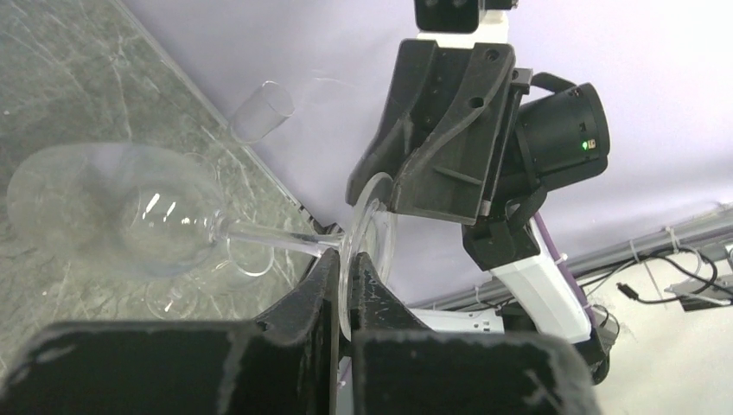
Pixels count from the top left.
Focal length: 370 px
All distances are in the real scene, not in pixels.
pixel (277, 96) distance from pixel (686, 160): 61.6 cm
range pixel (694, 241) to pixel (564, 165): 50.4 cm
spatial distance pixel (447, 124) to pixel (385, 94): 47.7 cm
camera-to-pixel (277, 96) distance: 49.5 cm
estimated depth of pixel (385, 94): 62.9 cm
